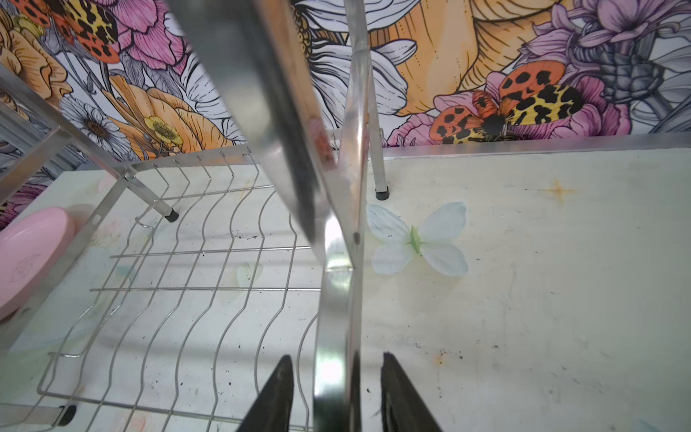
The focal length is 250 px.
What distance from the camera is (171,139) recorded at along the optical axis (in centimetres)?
45.5

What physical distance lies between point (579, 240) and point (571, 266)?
0.03 meters

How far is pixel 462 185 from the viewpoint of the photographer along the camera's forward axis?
0.919 ft

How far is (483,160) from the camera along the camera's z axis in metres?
0.29

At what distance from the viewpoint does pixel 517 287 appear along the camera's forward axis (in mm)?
209

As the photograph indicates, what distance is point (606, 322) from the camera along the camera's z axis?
0.18 m

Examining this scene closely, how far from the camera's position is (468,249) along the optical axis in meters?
0.24

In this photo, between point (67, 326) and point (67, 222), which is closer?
point (67, 326)

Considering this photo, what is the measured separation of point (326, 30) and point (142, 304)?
361mm

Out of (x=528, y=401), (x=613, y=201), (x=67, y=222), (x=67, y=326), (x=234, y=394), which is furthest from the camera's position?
(x=67, y=222)

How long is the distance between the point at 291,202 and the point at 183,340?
264 mm

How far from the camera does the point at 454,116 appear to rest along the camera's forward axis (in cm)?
31.7

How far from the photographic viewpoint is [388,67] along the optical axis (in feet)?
0.94

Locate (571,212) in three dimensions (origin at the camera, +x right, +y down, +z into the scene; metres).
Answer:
(0.209, -0.002, 0.237)

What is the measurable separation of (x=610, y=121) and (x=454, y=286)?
0.854ft

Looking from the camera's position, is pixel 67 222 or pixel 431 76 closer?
pixel 431 76

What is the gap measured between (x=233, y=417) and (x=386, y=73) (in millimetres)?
354

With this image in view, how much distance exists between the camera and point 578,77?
0.26 metres

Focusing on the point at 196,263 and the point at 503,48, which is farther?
the point at 196,263

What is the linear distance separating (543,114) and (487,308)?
0.23 meters

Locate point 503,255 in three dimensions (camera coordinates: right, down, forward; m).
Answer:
(0.142, 0.034, 0.226)

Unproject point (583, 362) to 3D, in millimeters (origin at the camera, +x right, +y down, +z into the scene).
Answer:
(165, 95, 173)

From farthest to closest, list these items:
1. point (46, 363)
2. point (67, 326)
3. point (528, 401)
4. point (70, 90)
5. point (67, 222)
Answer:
point (70, 90) > point (67, 222) > point (67, 326) > point (46, 363) > point (528, 401)
